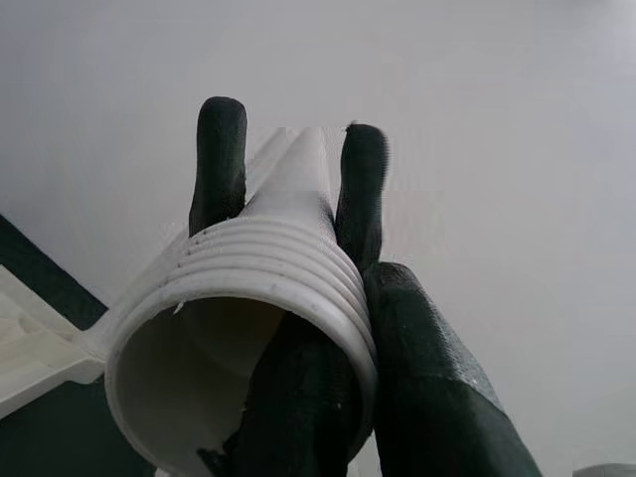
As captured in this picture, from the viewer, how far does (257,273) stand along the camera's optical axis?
6.2 centimetres

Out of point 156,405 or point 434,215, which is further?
point 434,215

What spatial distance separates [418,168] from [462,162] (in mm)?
74

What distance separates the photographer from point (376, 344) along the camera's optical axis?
0.066 metres

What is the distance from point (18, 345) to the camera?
1.369ft

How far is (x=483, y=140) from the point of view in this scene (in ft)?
2.154

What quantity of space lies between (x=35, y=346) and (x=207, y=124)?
1.410 ft

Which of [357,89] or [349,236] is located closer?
[349,236]

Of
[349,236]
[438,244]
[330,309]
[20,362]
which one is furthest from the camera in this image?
[438,244]

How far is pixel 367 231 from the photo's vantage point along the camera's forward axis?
0.132 m

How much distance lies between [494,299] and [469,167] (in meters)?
0.219

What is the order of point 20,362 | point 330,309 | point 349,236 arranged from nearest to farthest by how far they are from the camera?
point 330,309, point 349,236, point 20,362

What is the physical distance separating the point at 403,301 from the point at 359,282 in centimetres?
1.1

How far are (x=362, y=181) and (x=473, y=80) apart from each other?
0.630 m

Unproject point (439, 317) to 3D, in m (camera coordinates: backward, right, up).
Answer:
(-0.069, 0.021, -0.013)

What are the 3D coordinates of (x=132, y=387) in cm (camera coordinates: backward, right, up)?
(-7.2, -3.3, -2.5)

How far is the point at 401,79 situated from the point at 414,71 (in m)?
0.025

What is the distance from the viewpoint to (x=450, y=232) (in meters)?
0.652

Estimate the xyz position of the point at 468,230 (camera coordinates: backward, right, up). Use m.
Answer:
(-0.653, 0.245, 0.022)

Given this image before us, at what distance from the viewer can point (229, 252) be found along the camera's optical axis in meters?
0.067

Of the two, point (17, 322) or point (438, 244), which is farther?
point (438, 244)

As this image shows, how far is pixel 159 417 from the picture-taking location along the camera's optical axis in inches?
2.93

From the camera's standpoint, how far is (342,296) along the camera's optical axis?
6.6 cm
